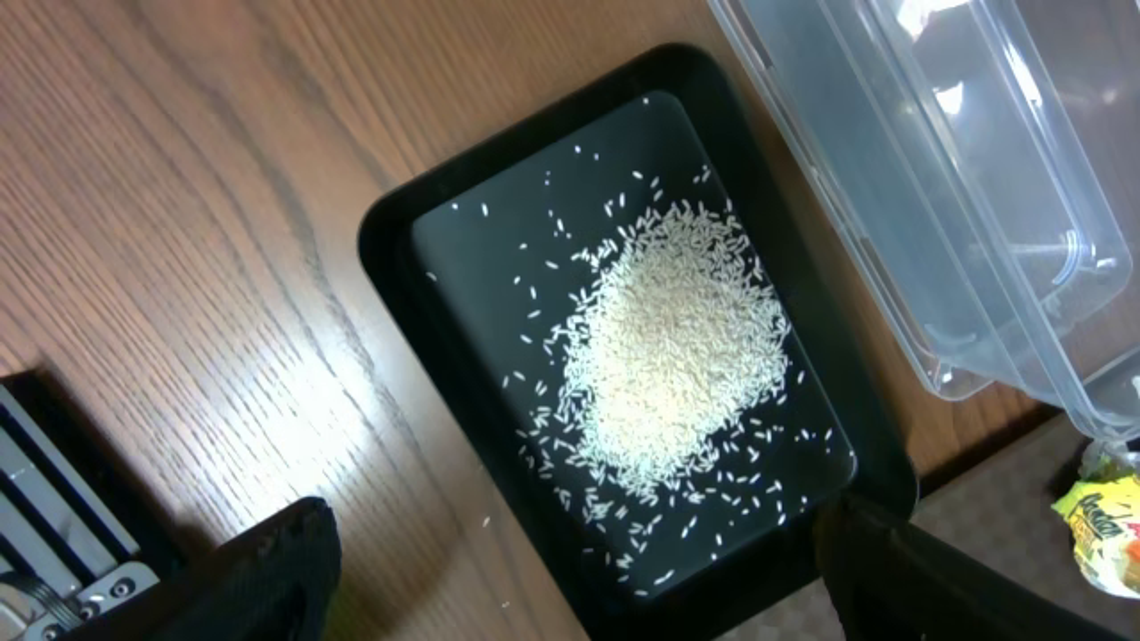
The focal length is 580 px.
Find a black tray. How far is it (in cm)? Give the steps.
Pixel: (651, 123)
Opposite edges: (518, 125), (777, 599)
Apparent span = √((777 − 518)² + (599 − 125)²) = 540 px
Actual span ≈ 29.2 cm
Distance from the camera = focal length × actual span / apparent span = 580 × 29.2 / 540 = 31.4 cm
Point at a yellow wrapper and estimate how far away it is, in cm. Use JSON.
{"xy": [1098, 508], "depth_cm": 32.4}
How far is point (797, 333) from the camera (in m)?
0.318
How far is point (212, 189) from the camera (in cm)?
28.4
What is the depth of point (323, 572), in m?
0.096
